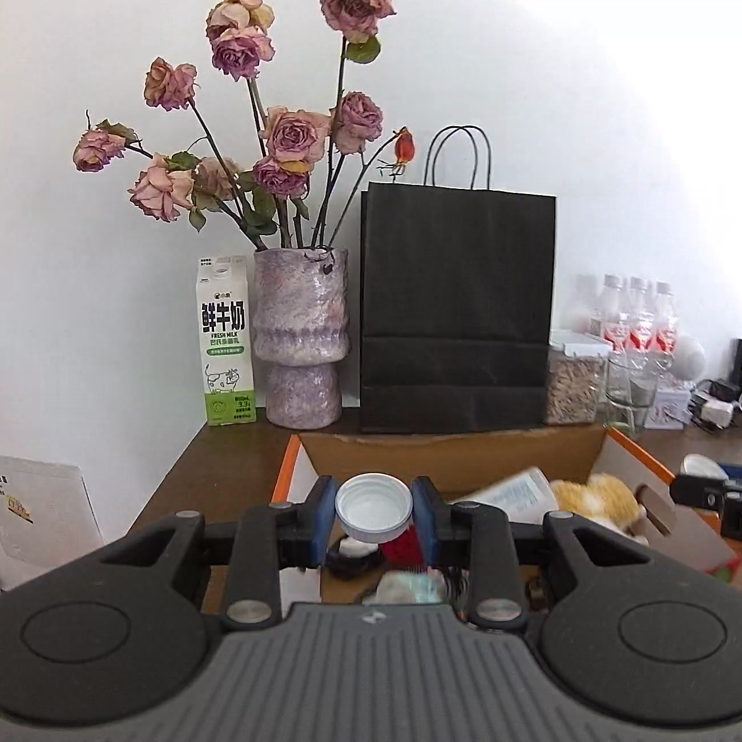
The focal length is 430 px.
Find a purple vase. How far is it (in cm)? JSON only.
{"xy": [301, 287], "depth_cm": 50.7}
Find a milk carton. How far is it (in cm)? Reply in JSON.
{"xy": [222, 289], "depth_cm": 53.1}
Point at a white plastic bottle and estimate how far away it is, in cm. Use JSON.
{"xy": [662, 343], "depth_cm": 62.2}
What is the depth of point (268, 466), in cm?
47.7
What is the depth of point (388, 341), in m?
0.55
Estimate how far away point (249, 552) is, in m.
0.07
